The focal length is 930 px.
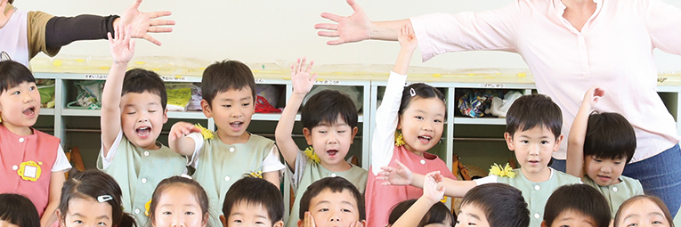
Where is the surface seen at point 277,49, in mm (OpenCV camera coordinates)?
(-305, -308, 4465)

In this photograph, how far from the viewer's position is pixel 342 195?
110 inches

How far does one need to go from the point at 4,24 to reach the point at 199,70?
103 cm

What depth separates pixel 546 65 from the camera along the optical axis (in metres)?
3.38

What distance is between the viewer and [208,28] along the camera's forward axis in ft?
14.5

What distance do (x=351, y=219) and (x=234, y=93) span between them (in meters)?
0.75

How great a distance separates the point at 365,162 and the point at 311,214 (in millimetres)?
1258

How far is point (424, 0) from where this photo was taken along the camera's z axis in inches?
176

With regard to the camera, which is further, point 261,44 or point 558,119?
point 261,44

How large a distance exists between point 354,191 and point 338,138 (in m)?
0.46

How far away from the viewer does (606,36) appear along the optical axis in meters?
3.32

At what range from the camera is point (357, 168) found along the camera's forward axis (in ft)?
11.1

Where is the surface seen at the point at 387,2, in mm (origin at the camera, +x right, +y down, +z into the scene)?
(224, -532, 4470)

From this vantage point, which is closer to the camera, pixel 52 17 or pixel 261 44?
pixel 52 17

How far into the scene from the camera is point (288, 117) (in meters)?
3.34

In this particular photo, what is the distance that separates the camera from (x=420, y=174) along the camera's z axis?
318 centimetres

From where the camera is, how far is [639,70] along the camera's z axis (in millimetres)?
3318

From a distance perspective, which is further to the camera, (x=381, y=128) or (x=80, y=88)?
(x=80, y=88)

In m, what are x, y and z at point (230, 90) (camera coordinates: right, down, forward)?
(-0.39, -0.08, 3.29)

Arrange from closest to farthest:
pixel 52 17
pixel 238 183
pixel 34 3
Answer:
1. pixel 238 183
2. pixel 52 17
3. pixel 34 3

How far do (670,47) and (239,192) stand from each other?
68.6 inches

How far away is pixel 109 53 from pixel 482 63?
70.2 inches

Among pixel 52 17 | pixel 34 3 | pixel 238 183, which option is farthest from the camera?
pixel 34 3
